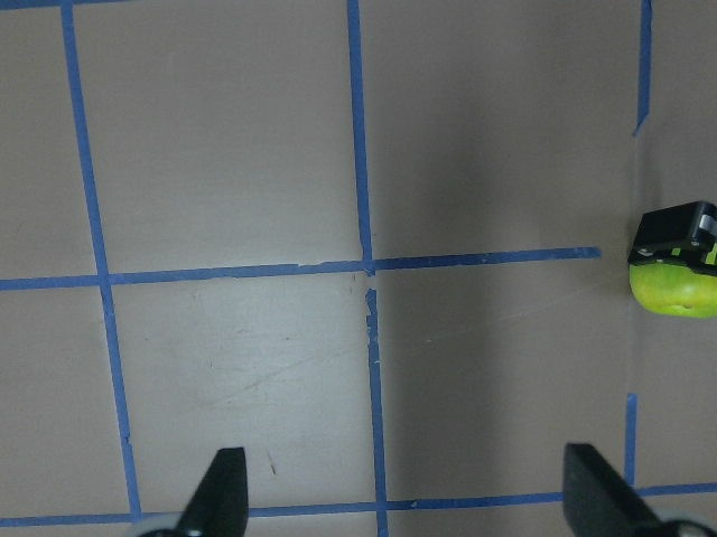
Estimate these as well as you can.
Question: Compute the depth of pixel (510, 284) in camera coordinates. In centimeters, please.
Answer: 46.6 cm, roughly.

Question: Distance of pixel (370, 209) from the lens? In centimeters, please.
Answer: Looks like 45.7 cm.

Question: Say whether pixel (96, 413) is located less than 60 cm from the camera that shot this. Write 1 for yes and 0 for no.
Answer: 1

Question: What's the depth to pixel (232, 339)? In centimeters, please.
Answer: 47.7 cm from the camera.

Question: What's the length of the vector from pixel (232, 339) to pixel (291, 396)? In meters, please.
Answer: Estimated: 0.077 m.

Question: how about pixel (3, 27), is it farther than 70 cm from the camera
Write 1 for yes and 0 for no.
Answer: 0

